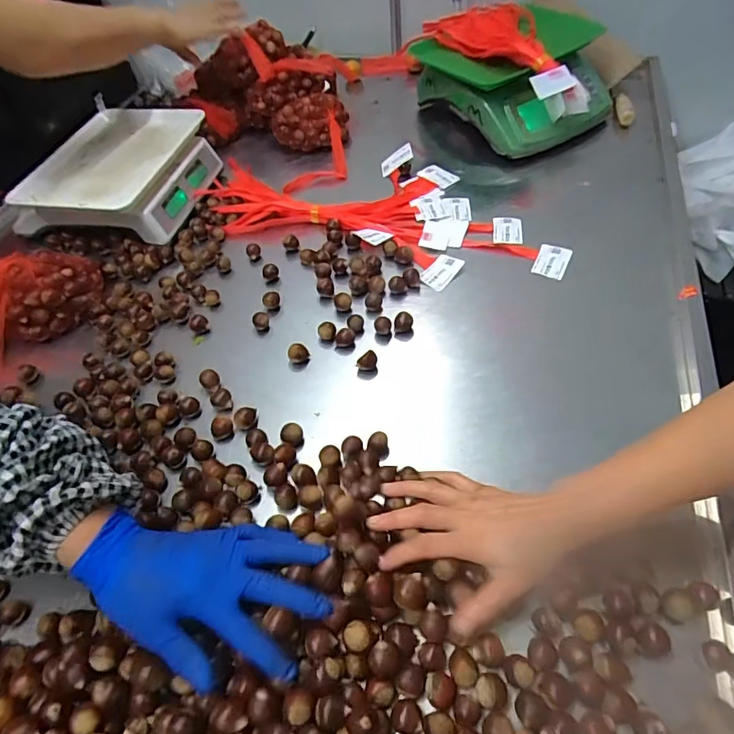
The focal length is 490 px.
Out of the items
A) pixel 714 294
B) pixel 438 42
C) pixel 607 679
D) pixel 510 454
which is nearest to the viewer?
pixel 607 679

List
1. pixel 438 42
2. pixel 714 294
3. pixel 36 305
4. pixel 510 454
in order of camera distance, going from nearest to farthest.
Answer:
1. pixel 510 454
2. pixel 36 305
3. pixel 438 42
4. pixel 714 294

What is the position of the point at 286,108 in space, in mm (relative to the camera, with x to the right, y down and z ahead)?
(-133, -429, 809)

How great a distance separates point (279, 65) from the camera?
0.821 meters

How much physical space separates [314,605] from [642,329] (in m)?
0.477

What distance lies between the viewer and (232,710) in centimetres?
34.3

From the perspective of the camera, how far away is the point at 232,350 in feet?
2.007

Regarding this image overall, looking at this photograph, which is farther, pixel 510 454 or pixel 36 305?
pixel 36 305

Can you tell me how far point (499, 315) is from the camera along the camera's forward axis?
2.006 feet

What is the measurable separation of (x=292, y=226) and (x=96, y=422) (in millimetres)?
387

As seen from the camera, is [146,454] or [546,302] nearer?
[146,454]

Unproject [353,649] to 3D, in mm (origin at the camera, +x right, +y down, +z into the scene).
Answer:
(-11, 212, 364)

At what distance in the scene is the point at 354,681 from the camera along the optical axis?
37.2 centimetres

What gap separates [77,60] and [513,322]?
0.636 meters

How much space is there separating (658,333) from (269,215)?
21.49 inches

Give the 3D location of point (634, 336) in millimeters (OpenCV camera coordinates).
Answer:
(314, -36, 571)

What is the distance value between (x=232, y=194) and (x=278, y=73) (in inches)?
9.71

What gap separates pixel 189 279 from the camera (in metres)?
0.670

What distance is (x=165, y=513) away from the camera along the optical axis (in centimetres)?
46.2

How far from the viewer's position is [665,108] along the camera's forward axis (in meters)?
0.954

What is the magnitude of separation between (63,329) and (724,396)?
0.712m

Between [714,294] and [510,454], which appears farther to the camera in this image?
[714,294]

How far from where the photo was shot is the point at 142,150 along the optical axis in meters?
0.732
